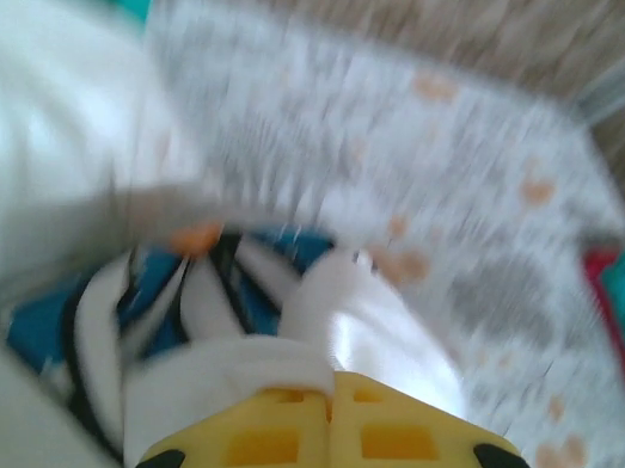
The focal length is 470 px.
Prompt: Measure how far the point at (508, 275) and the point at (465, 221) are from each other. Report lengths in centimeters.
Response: around 7.0 centimeters

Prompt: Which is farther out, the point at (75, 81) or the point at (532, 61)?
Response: the point at (532, 61)

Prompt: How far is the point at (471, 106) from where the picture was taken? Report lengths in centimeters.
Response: around 57.5 centimeters

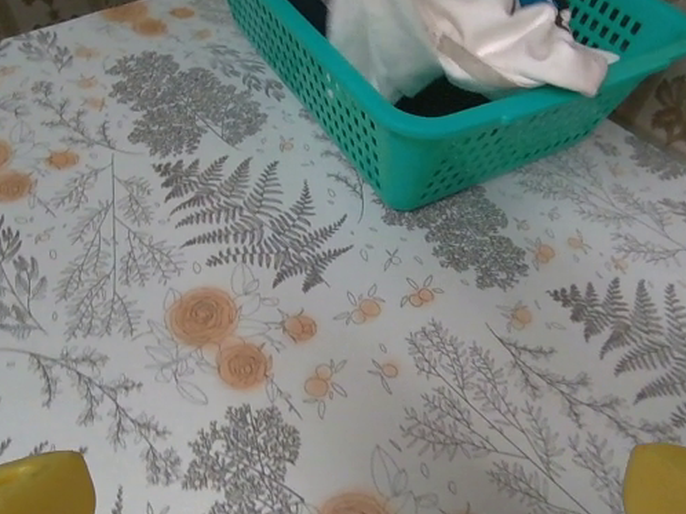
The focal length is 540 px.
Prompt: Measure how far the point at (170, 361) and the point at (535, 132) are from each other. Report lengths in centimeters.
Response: around 27.0 centimeters

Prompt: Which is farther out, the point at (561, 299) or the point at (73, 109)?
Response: the point at (73, 109)

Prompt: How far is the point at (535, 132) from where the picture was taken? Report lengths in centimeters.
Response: around 35.7 centimeters

